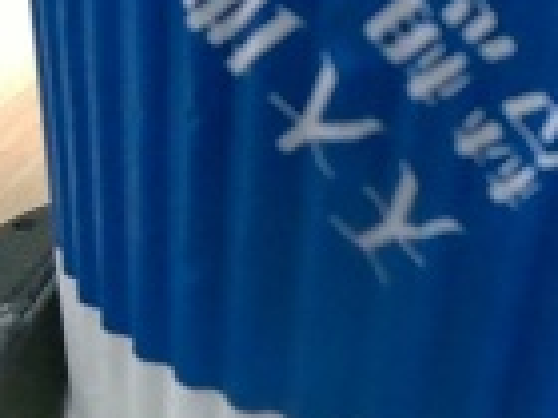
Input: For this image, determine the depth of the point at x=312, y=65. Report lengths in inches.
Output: Estimated at 1.8in.
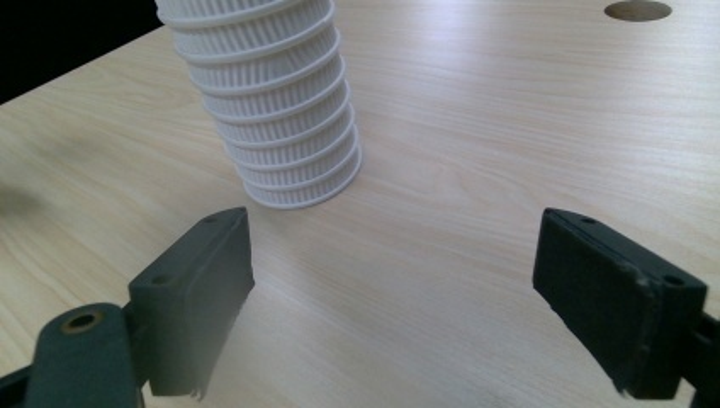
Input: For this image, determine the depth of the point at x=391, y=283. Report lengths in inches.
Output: Estimated at 6.6in.
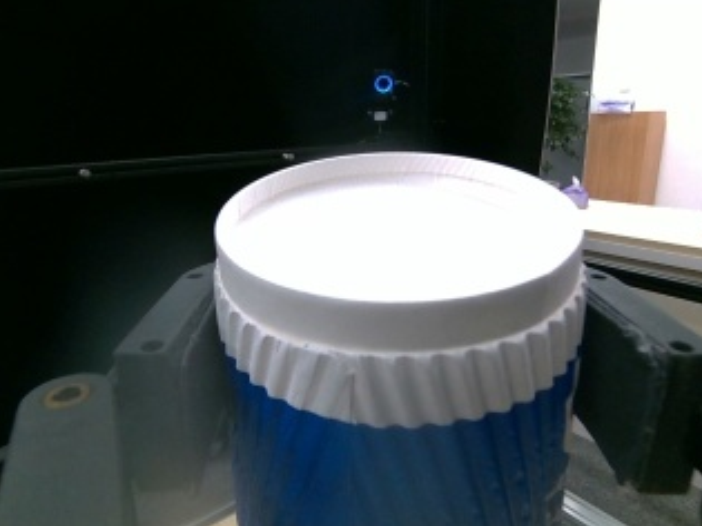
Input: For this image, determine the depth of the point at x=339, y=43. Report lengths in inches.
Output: Estimated at 63.0in.
